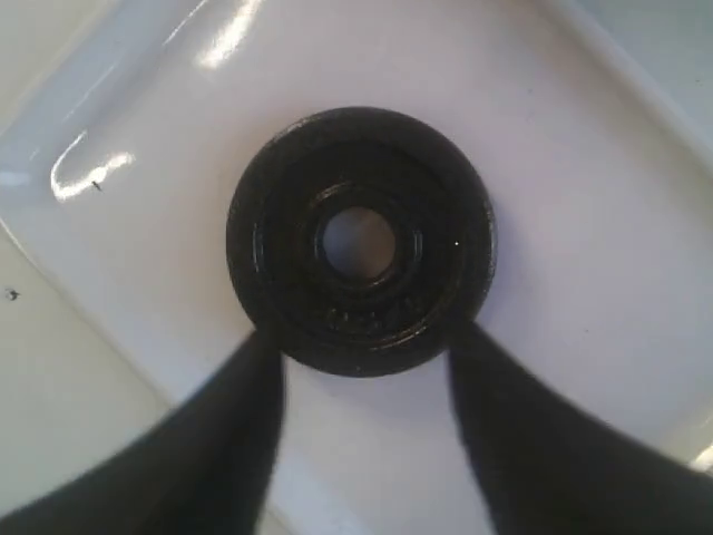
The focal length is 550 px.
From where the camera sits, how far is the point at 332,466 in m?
0.199

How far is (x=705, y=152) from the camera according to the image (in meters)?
0.181

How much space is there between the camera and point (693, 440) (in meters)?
0.179

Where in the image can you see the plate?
[359, 239]
